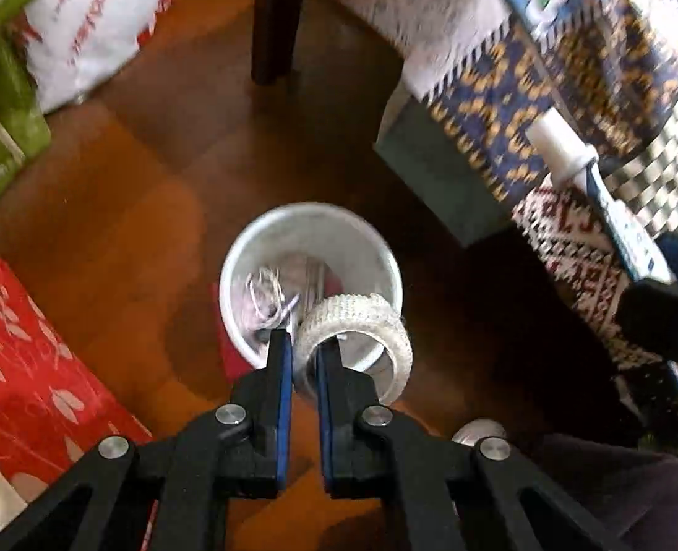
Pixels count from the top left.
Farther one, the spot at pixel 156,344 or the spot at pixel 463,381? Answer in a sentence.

The spot at pixel 463,381 is the farther one.

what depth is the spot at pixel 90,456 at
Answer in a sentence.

I'd say 58 mm.

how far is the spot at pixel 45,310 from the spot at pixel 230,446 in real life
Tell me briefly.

About 588 mm, straight-line.

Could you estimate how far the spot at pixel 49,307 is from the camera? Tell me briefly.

About 470 mm from the camera.

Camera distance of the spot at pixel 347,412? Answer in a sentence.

The spot at pixel 347,412 sits about 83 mm away.

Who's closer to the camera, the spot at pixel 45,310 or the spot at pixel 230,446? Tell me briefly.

The spot at pixel 230,446, by the look of it.

